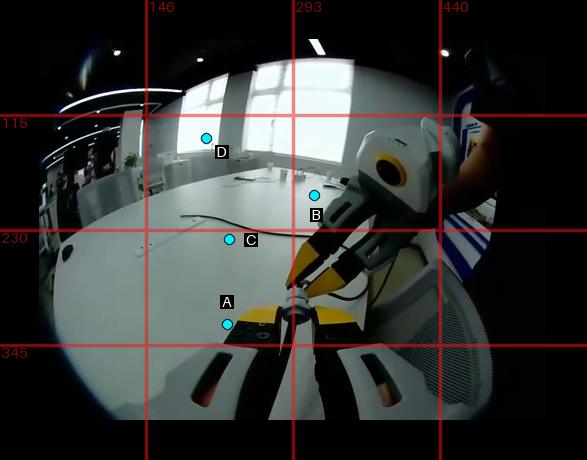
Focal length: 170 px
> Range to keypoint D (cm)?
303.4 centimetres.
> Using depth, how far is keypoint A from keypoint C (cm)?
28.8 centimetres.
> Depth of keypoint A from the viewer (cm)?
24.3 centimetres.
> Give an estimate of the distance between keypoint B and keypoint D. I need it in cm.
349.8 centimetres.
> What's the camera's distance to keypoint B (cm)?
105.0 centimetres.
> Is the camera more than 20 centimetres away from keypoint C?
Yes.
